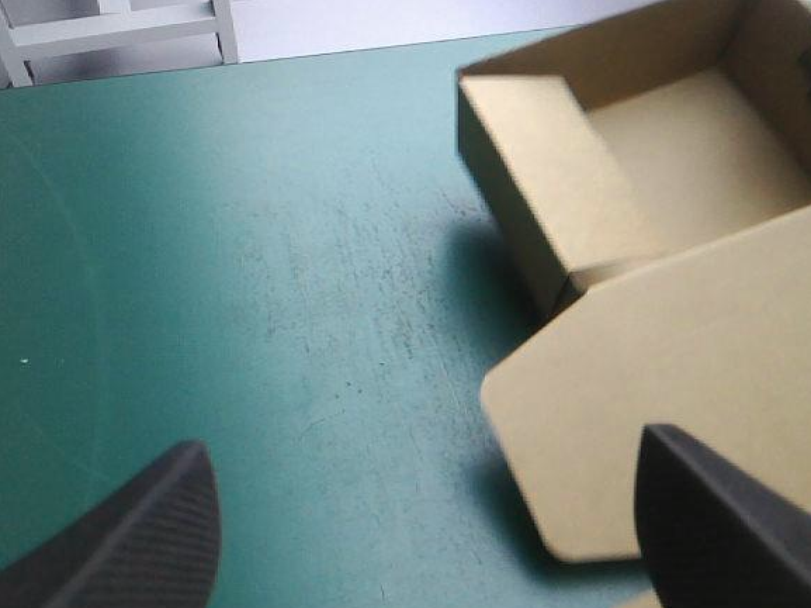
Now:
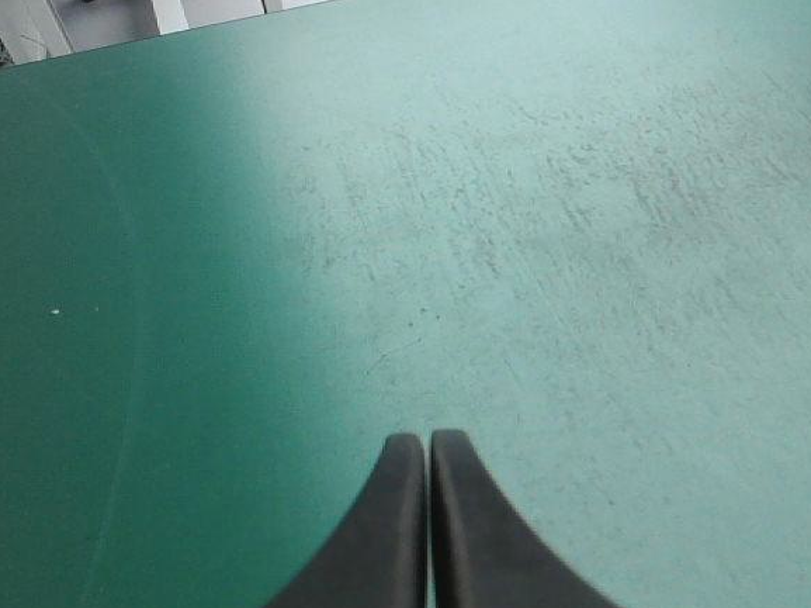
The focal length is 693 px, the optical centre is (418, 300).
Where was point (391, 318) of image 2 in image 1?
[321, 390]
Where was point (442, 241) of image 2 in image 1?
[368, 320]
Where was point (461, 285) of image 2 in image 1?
[381, 362]
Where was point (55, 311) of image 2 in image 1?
[24, 361]
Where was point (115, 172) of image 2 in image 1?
[77, 223]
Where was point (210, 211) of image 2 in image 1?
[166, 272]
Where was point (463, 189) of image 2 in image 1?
[389, 270]
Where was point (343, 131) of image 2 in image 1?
[289, 201]
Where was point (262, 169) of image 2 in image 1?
[214, 233]
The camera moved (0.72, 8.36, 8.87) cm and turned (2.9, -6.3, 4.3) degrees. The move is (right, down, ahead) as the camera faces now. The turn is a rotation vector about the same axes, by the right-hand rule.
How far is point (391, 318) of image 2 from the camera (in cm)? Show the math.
Match in image 1: (321, 390)
Lens distortion: small
Without the rotation = (321, 390) rotated by (-2.9, 6.3, -4.3) degrees = (406, 429)
Shift in y = 429 - 318 = 111 px
Pixels from centre = 429 - 300 = 129 px
Depth = (focal length · move down - pixels from centre · move ahead) / shift = (693 · 8.36 - 129 · 8.87) / 111 = (5793.48 - 1144.23) / 111 = 4649.25 / 111 = 41.9 cm
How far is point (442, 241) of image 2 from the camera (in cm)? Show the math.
Match in image 1: (368, 320)
Lens distortion: small
Without the rotation = (368, 320) rotated by (-2.9, 6.3, -4.3) degrees = (447, 356)
Shift in y = 356 - 241 = 115 px
Pixels from centre = 356 - 300 = 56 px
Depth = (focal length · move down - pixels from centre · move ahead) / shift = (693 · 8.36 - 56 · 8.87) / 115 = (5793.48 - 496.72) / 115 = 5296.76 / 115 = 46.1 cm
